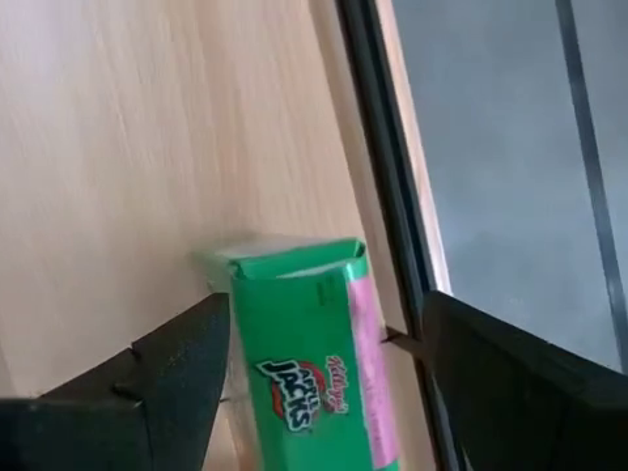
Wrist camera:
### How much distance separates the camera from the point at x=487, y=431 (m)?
0.078 m

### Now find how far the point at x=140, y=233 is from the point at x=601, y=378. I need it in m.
0.197 m

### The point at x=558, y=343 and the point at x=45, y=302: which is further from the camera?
the point at x=558, y=343

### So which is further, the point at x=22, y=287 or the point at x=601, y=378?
the point at x=22, y=287

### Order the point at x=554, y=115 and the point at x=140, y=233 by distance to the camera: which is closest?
the point at x=140, y=233

